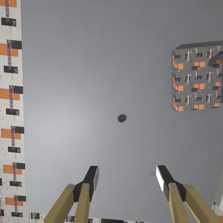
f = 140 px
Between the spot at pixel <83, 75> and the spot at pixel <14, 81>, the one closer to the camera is the spot at pixel <83, 75>.
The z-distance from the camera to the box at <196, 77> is 15.9 inches.
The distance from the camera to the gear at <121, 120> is 18.4 inches.
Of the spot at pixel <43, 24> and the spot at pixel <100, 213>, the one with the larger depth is the spot at pixel <100, 213>.
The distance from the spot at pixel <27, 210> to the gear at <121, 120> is 19.6 inches.
